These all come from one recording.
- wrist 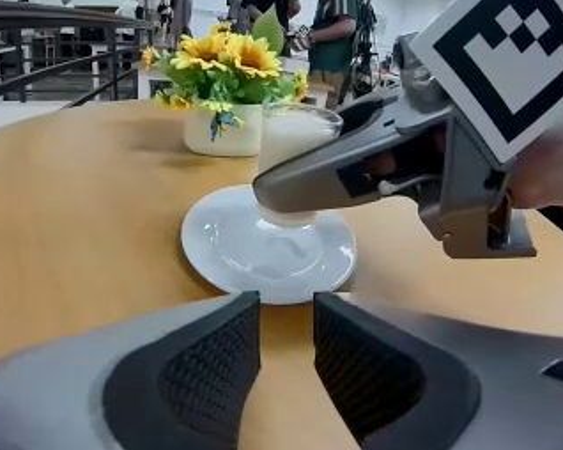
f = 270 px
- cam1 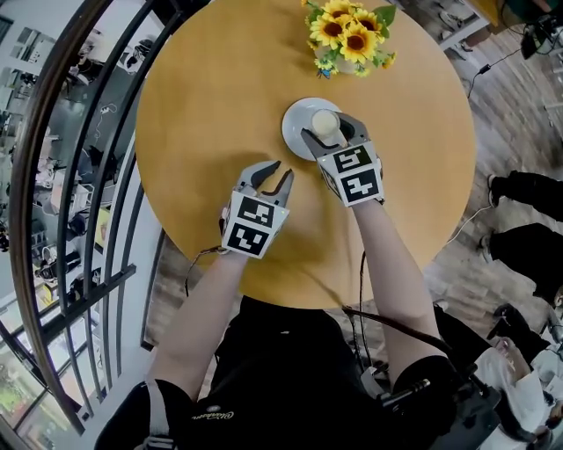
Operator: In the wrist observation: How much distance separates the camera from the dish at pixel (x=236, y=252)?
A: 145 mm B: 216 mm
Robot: B
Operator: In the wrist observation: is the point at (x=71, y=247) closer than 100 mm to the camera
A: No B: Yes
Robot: A
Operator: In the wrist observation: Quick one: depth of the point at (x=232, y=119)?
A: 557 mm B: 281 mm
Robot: B
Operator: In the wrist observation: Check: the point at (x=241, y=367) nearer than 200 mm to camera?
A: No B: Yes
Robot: B
